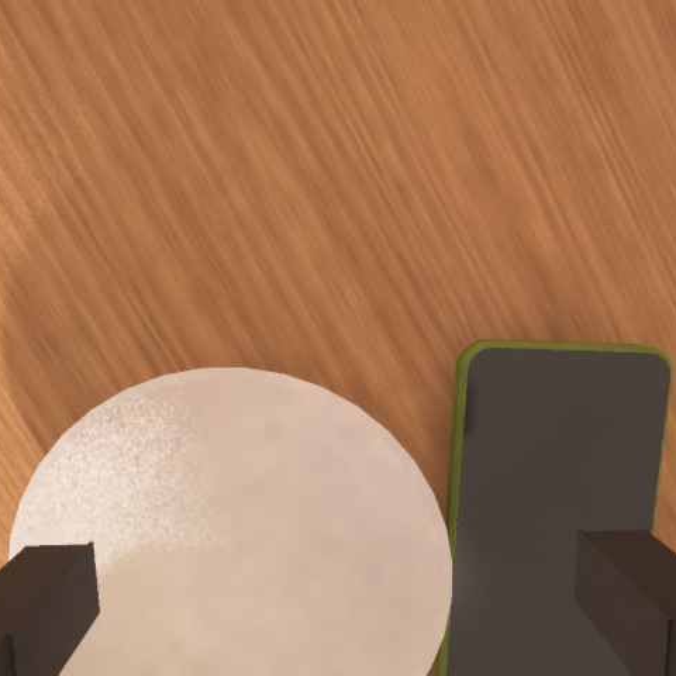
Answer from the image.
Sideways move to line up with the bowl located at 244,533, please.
Left by 30 mm.
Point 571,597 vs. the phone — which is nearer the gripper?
The phone.
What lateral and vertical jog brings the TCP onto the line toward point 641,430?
Right by 103 mm, then up by 13 mm.
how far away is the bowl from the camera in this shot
164 mm.
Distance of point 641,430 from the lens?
156 mm.
